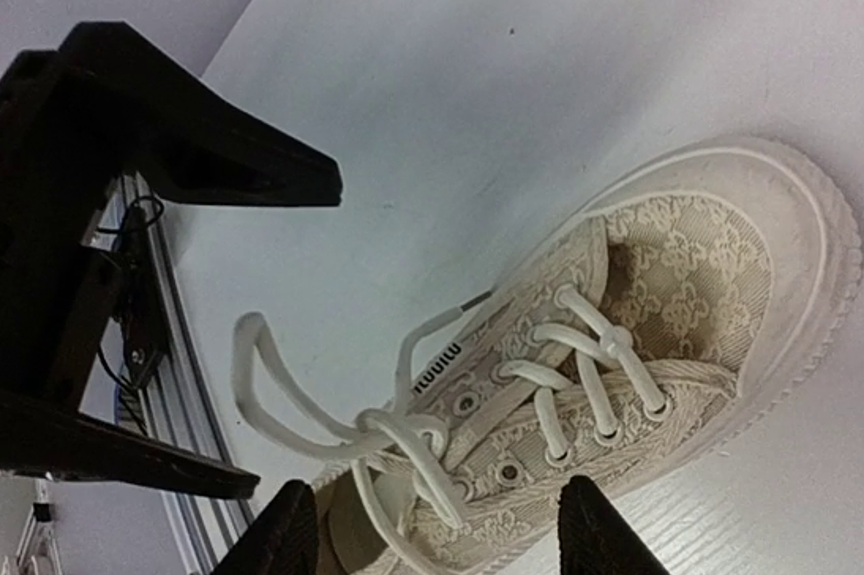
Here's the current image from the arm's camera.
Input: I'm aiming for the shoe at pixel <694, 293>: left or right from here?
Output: right
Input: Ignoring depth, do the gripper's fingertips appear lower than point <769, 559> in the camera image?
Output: no
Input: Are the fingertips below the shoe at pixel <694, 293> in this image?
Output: yes
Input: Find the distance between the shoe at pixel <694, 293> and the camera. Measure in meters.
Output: 0.157
